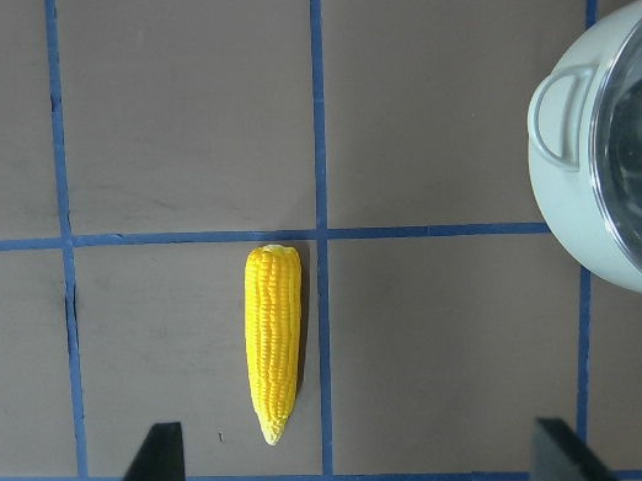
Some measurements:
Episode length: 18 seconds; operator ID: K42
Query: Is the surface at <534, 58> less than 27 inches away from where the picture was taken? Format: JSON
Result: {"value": true}
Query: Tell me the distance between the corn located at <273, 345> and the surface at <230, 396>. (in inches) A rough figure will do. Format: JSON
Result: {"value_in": 4}
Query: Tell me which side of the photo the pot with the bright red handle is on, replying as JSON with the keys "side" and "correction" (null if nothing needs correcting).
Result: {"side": "right", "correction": "The pot's visible handle is white, not bright red."}
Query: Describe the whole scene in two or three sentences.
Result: A yellow ear of corn lies on a grey-brown surface marked with a grid of blue lines. A white pot with a see-through lid is partly in view at the upper right, and dark gripper tips show at the bottom edge.
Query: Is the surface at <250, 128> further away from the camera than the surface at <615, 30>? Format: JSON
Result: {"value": true}
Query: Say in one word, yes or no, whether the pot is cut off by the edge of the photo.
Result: Yes
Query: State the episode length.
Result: 18 seconds
